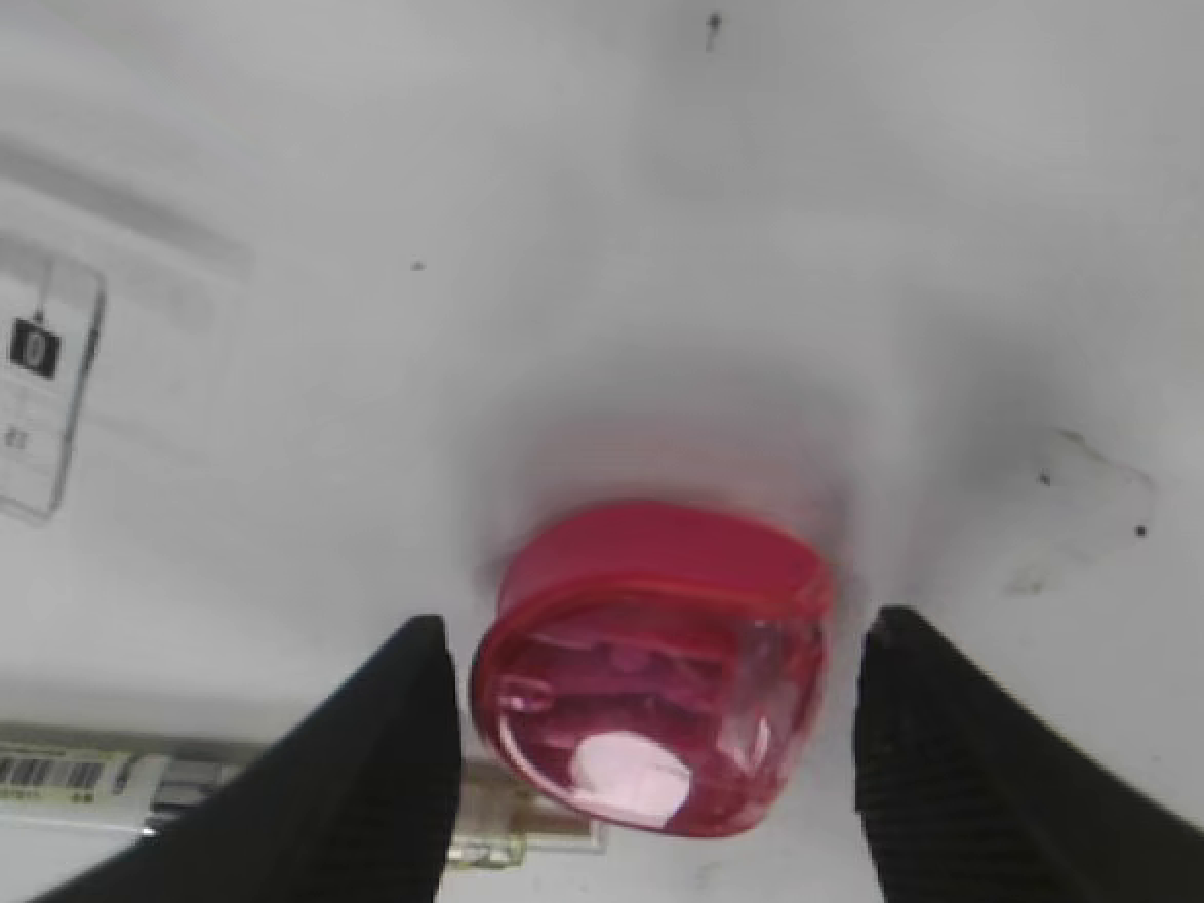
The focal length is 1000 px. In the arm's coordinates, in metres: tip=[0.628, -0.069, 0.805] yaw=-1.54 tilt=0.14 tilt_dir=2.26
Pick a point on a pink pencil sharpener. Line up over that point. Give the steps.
Pink pencil sharpener: at (653, 672)
Going straight down, the gripper lands at: (651, 640)
Offset right in the image ≈ 0.001 m
Offset up in the image ≈ 0.000 m
Image right, in the arm's axes = (cos(yaw), sin(yaw)) = (cos(-1.54), sin(-1.54)) = (0.031, -1.000)
Image up, in the arm's axes = (-sin(yaw), cos(yaw)) = (1.000, 0.031)
Move = offset right * image right + offset up * image up = 0.001 * (0.031, -1.000) + 0.000 * (1.000, 0.031) = (0.000, -0.001) m
Goal = tip + move = (0.628, -0.069) + (0.000, -0.001) = (0.628, -0.070) m
Distance to move = sqrt(0.000^2 + (-0.001)^2) = 0.001 m
Lined up to begin with (within 0.02 m)? 0.001 < 0.02, so yes
